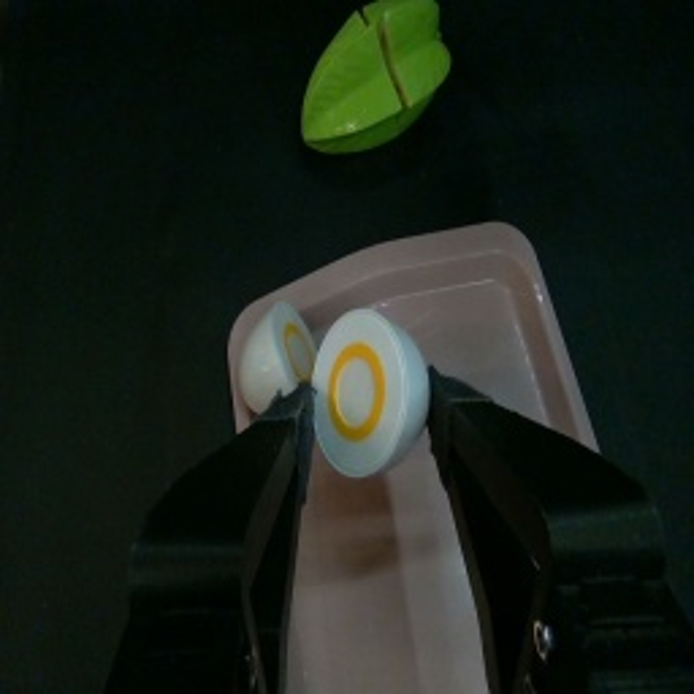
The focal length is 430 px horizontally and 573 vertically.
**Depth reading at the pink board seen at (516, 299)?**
20.0 cm or so.

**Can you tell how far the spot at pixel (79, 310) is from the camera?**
Approximately 21.2 cm.

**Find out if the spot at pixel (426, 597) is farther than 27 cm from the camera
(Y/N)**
N

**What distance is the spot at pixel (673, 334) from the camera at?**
Looks like 19.6 cm.

